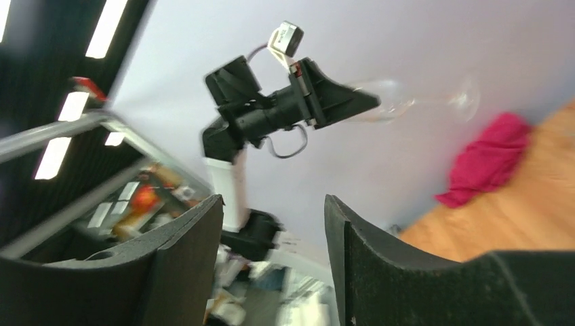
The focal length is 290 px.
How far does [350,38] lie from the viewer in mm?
720

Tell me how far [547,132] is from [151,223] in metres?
4.386

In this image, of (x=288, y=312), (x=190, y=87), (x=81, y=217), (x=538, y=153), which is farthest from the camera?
(x=81, y=217)

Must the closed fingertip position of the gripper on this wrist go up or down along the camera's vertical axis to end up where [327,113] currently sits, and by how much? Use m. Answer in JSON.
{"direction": "up", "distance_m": 0.087}

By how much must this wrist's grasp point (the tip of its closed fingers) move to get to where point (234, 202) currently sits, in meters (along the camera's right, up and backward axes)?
(-0.089, -0.058, -0.410)

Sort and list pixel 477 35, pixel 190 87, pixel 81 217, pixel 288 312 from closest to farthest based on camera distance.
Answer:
1. pixel 477 35
2. pixel 190 87
3. pixel 288 312
4. pixel 81 217

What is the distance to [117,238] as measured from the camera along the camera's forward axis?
393.8cm

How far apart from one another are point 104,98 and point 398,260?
105.4cm

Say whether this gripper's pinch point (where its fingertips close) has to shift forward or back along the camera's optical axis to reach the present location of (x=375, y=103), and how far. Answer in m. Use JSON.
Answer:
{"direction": "forward", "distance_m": 0.254}

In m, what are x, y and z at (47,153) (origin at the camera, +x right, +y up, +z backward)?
(-2.464, 0.084, -2.993)

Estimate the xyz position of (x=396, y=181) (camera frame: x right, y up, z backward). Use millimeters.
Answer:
(325, -59, -849)

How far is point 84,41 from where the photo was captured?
7.775ft

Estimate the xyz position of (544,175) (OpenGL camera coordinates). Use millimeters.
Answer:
(523, -29, -582)

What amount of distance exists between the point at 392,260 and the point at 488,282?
3.1cm

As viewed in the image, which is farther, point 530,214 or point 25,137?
point 25,137

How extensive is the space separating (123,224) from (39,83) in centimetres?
235.3

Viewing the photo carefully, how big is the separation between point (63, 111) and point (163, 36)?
245.5cm

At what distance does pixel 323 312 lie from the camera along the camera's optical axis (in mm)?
812

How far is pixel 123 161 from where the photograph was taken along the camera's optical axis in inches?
175.73

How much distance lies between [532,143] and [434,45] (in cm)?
31.6

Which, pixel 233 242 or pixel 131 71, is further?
pixel 131 71

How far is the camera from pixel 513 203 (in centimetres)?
59.9

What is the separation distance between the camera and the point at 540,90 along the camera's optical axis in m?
0.692

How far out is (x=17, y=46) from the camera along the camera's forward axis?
1.911 meters

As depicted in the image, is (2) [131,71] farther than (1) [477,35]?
Yes

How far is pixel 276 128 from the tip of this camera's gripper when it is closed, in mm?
310

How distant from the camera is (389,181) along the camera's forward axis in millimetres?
853
